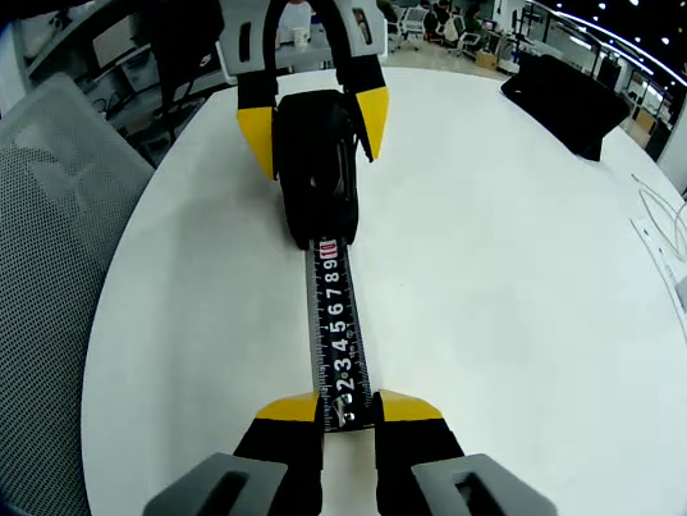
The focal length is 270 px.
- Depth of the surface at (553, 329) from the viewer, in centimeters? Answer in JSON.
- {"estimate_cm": 13.6}
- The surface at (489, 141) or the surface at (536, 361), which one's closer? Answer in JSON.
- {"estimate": "surface at (536, 361)"}
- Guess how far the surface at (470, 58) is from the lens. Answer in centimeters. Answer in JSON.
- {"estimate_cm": 331.3}
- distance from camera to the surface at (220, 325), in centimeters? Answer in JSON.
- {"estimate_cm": 14.9}
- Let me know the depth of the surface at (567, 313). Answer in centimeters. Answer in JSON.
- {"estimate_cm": 14.1}
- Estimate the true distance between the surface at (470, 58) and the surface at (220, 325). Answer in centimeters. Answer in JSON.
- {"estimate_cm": 518.2}
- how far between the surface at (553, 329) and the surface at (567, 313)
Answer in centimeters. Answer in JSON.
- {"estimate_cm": 2.2}
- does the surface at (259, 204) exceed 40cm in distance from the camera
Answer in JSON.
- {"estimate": false}
